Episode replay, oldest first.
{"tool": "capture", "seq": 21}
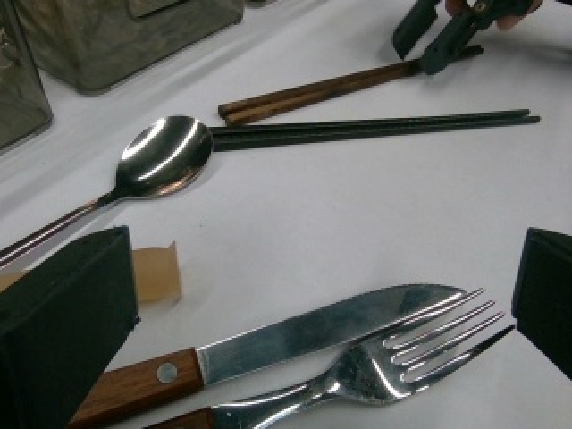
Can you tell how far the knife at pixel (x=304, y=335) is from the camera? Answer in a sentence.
In this image, the depth of the knife at pixel (x=304, y=335) is roughly 13.6cm.

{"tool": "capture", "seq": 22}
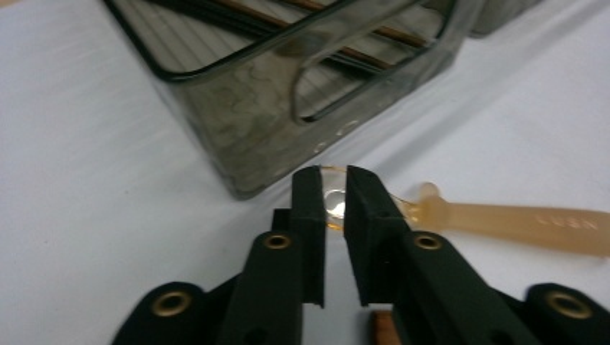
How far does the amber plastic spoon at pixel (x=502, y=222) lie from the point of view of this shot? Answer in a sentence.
The distance between the lens and the amber plastic spoon at pixel (x=502, y=222) is 12.5cm.

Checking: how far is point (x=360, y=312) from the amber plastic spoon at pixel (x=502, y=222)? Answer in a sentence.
A string stretched from point (x=360, y=312) to the amber plastic spoon at pixel (x=502, y=222) would measure 6.8cm.

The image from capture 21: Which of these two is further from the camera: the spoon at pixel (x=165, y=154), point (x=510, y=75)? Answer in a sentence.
Between the spoon at pixel (x=165, y=154) and point (x=510, y=75), the greater distance from the camera belongs to point (x=510, y=75).

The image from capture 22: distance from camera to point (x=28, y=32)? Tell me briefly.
Point (x=28, y=32) lies at roughly 20.9cm from the camera.

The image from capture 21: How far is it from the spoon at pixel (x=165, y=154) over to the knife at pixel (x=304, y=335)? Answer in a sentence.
The real-world distance between the spoon at pixel (x=165, y=154) and the knife at pixel (x=304, y=335) is approximately 10.2cm.

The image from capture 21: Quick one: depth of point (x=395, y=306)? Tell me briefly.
Point (x=395, y=306) appears at a camera distance of 14.7cm.

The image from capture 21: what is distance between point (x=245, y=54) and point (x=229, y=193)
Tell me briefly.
Measured in 3D, the distance from point (x=245, y=54) to point (x=229, y=193) is 13.3cm.

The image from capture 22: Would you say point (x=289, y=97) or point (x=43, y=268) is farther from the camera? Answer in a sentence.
Given point (x=289, y=97) and point (x=43, y=268), the farther one from the lens is point (x=43, y=268).

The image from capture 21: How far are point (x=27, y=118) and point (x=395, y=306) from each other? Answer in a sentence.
The direct distance between point (x=27, y=118) and point (x=395, y=306) works out to 18.4cm.

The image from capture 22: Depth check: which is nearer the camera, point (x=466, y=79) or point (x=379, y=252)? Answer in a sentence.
Of point (x=466, y=79) and point (x=379, y=252), nearest the camera position is point (x=379, y=252).

